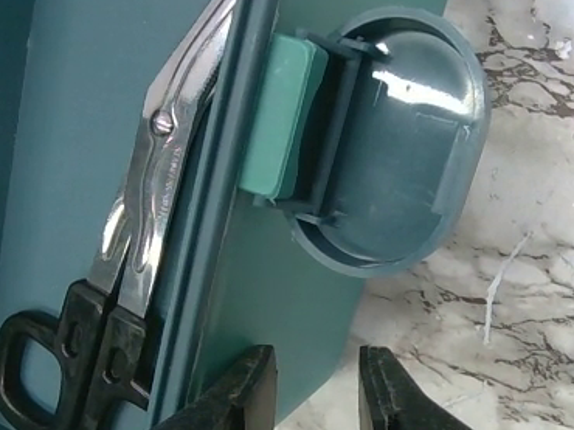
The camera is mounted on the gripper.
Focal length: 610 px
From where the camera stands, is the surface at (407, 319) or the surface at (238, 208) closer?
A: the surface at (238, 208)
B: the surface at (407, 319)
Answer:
A
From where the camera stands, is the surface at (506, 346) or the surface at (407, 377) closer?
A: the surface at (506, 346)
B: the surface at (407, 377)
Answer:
B
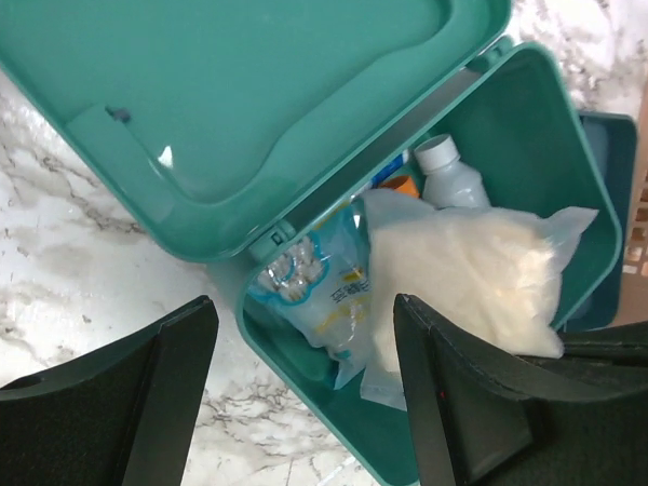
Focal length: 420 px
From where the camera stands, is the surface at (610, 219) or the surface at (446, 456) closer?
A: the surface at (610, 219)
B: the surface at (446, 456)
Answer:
B
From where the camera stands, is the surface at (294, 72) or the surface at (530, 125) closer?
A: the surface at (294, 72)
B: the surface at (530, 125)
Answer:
A
